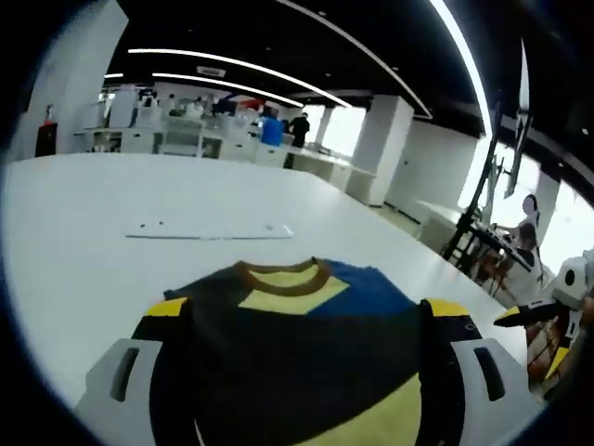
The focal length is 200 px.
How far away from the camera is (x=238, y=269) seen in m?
0.231

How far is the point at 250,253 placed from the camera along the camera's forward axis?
0.922 feet

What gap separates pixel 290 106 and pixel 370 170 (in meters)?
3.992

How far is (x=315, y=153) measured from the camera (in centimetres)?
329.3

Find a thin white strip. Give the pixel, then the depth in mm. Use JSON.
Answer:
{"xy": [209, 231], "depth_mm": 290}

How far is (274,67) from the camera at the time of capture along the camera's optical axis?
3.839 metres

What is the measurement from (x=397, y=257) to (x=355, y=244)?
0.113 meters

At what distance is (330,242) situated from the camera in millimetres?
392

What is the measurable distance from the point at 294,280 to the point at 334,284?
57 millimetres

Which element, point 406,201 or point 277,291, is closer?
point 277,291

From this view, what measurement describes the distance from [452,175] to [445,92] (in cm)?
194.7

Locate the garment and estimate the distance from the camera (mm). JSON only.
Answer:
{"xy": [306, 325], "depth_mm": 183}

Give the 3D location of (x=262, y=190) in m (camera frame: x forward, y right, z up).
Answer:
(0.557, -0.125, 0.082)

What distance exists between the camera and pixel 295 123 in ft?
14.138

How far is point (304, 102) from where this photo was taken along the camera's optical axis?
5929 millimetres

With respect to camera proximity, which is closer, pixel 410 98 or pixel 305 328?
pixel 305 328

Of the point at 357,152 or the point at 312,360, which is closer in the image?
the point at 312,360

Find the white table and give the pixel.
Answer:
[83,214]

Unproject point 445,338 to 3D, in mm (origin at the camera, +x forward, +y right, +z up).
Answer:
(54, 58, -49)

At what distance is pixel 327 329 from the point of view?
7.27 inches
